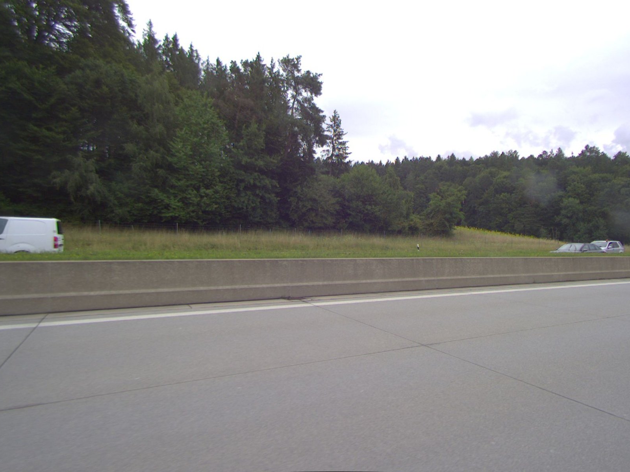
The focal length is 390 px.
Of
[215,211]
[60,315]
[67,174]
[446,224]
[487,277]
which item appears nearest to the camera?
[60,315]

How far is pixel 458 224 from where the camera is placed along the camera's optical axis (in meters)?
69.6

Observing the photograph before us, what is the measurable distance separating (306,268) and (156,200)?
31.1 m

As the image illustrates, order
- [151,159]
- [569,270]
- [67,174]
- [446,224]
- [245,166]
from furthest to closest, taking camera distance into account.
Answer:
[446,224] → [245,166] → [151,159] → [67,174] → [569,270]

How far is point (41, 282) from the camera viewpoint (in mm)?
7853

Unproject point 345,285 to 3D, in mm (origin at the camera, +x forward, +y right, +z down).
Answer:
(10782, 859, 1323)

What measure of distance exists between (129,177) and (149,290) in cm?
3200

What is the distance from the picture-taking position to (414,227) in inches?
2135

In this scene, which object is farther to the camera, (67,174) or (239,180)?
(239,180)

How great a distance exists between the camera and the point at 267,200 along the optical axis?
1756 inches

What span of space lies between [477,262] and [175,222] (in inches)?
1357

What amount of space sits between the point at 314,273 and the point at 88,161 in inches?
1203

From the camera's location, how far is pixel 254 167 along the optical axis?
41.8 meters

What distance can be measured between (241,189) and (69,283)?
3399cm

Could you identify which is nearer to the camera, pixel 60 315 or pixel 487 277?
pixel 60 315

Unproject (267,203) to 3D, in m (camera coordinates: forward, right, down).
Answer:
(43.75, -5.27, -3.44)

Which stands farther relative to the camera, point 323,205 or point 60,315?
point 323,205

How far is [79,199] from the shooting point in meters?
36.5

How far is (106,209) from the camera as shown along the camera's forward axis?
36.3m

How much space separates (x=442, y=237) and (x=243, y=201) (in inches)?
1155

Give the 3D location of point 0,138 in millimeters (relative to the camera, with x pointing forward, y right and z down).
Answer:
(32715, -25070, -7483)

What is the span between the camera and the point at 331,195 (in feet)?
153

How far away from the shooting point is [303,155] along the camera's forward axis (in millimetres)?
49601
